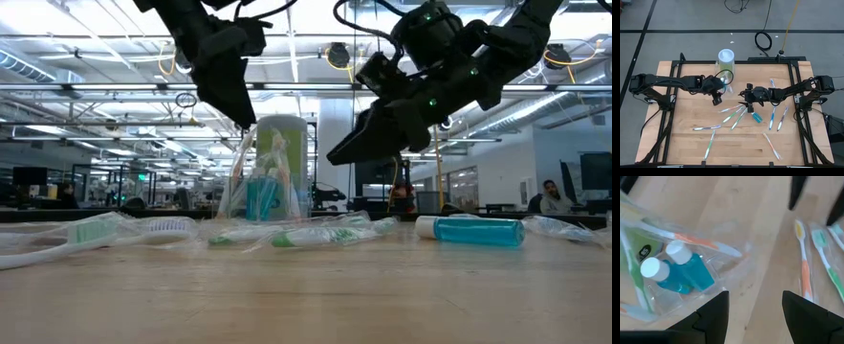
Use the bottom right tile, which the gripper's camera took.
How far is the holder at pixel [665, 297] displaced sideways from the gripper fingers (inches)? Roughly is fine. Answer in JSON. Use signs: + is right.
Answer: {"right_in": -5}
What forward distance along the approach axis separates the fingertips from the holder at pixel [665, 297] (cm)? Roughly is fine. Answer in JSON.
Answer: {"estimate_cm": 13}
